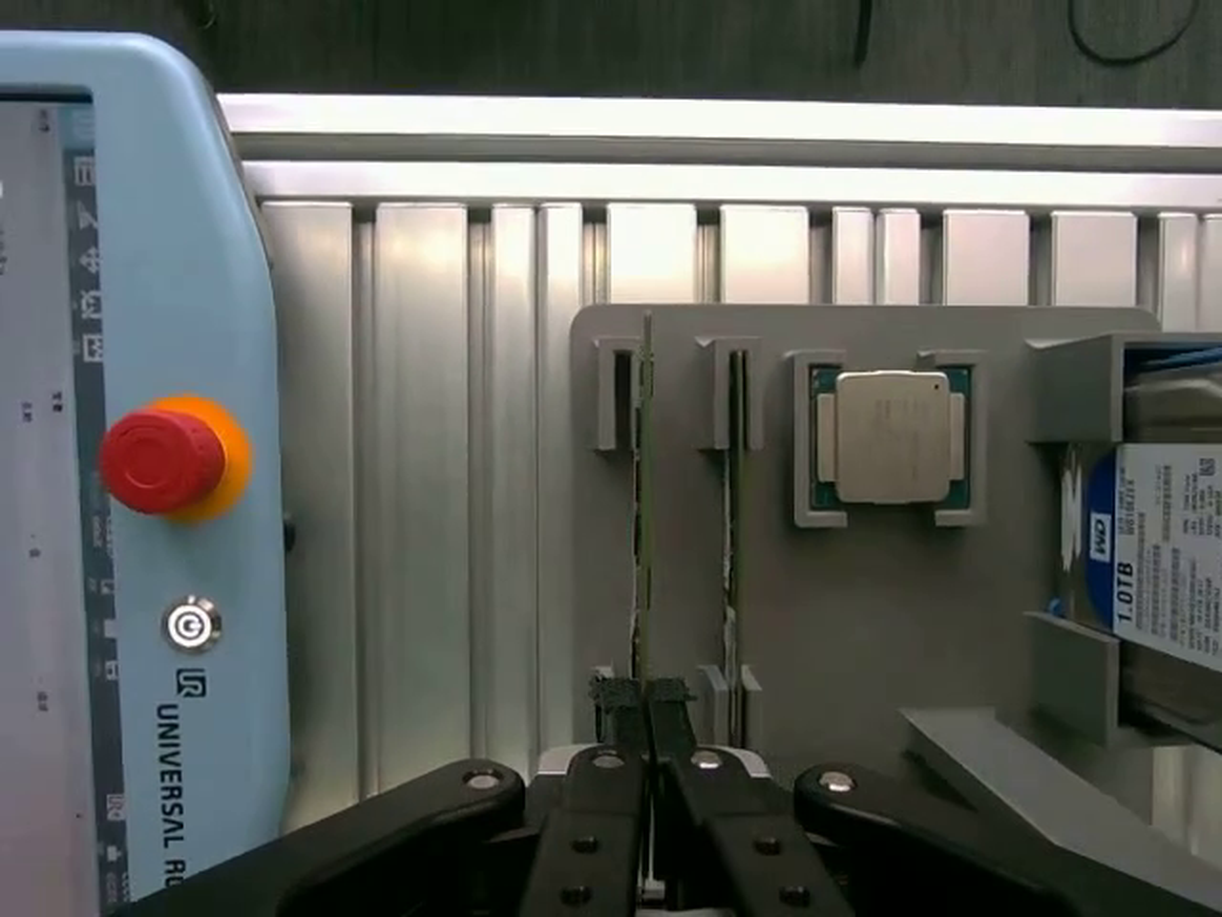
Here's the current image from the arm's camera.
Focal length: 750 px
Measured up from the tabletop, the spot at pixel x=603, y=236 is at 0.000 meters.
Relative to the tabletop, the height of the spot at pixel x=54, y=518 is 0.033 meters.
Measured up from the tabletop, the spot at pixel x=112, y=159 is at 0.042 meters.
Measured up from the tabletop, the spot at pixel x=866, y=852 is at 0.173 meters.
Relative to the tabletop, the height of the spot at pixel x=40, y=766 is 0.029 meters.
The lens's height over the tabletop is 0.264 meters.
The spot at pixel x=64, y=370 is 0.036 meters above the tabletop.
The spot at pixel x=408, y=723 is 0.000 meters above the tabletop.
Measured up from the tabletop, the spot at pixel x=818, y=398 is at 0.020 meters.
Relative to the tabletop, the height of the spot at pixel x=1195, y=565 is 0.071 meters.
